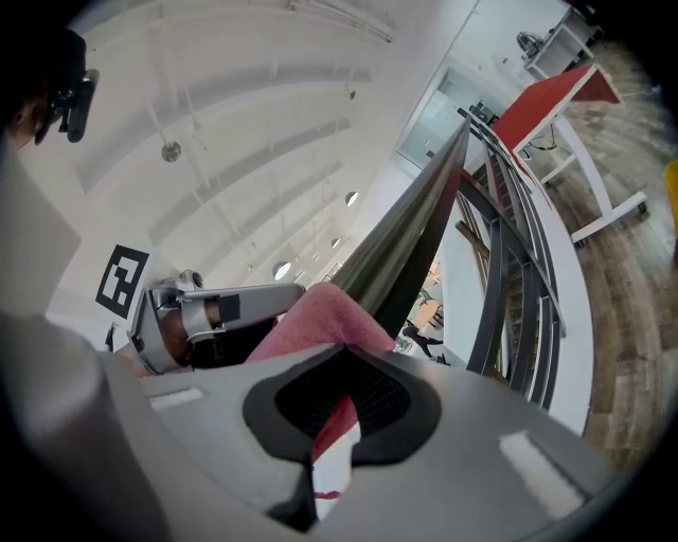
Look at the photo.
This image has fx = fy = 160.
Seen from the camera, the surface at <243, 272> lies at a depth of 148.8 inches.
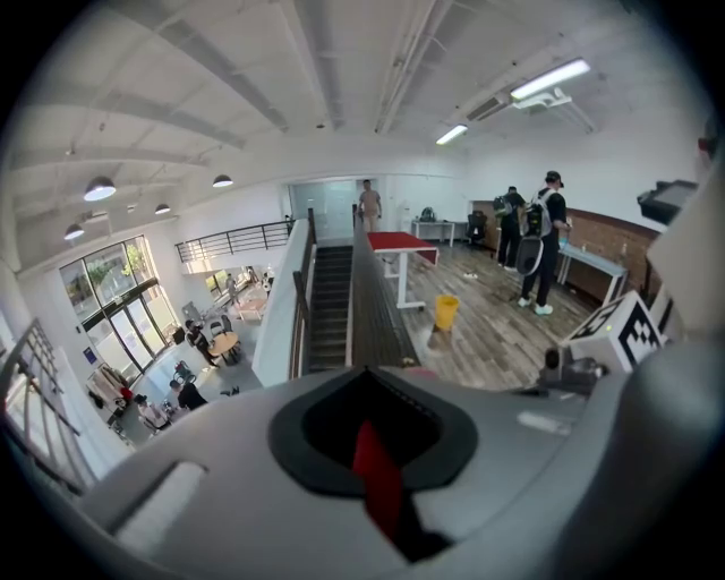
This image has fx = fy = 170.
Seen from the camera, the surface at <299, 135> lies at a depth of 137.5 inches.
